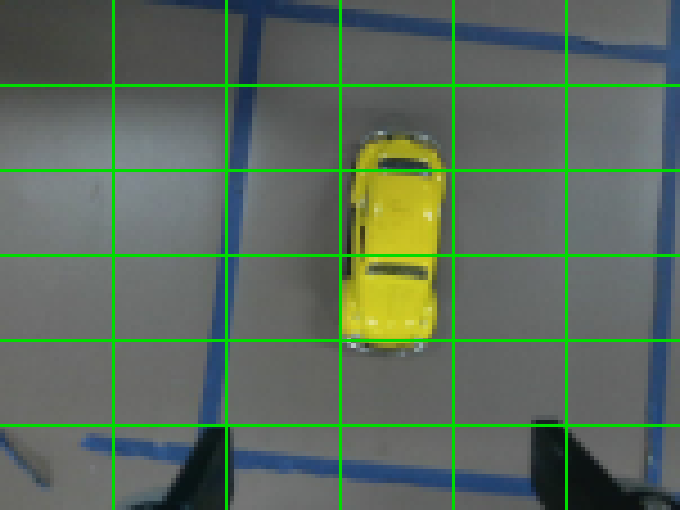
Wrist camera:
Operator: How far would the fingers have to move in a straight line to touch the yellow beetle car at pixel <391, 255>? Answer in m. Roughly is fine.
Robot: Roughly 0.09 meters.
